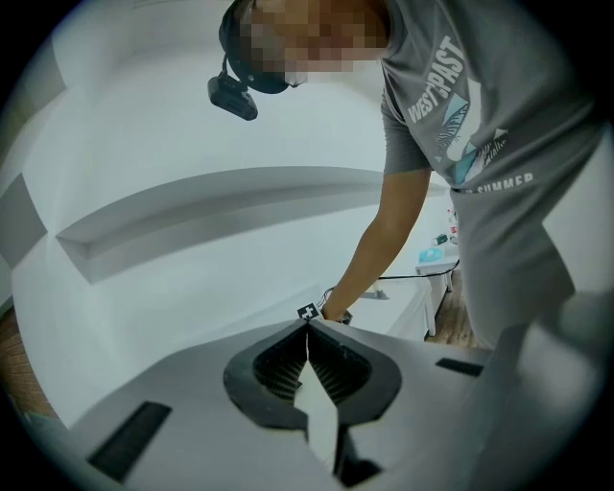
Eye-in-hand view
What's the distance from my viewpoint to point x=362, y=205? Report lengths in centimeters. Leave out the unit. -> 77.1
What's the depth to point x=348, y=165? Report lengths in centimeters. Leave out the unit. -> 54.3
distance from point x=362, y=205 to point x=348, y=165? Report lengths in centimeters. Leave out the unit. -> 28.6
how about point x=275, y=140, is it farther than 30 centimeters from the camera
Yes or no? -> yes
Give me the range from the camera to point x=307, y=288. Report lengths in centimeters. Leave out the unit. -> 58.6
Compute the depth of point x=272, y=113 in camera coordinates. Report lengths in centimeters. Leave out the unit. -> 40.9
